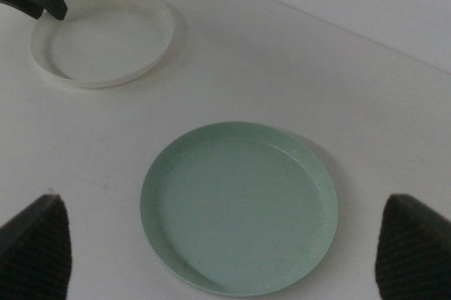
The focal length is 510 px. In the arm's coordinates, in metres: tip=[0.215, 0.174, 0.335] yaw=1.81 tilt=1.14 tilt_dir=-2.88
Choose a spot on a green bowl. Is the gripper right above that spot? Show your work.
Green bowl: at (239, 205)
Going straight down, the gripper lands: below the image
Gap right in the image ≈ 0.020 m
Gap up in the image ≈ 0.217 m
Image right, in the arm's axes = (cos(yaw), sin(yaw)) = (cos(1.81), sin(1.81)) = (-0.237, 0.972)
Image up, in the arm's axes = (-sin(yaw), cos(yaw)) = (-0.972, -0.237)
Move = gap right · image right + gap up · image up = 0.020 · (-0.237, 0.972) + 0.217 · (-0.972, -0.237) = (-0.216, -0.032) m
Goal = tip + move = (0.215, 0.174) + (-0.216, -0.032) = (-0.001, 0.142) m
Length of the move = √((-0.216)² + (-0.032)²) = 0.218 m
Lined up (within 0.02 m)? 0.218 ≥ 0.02, so no
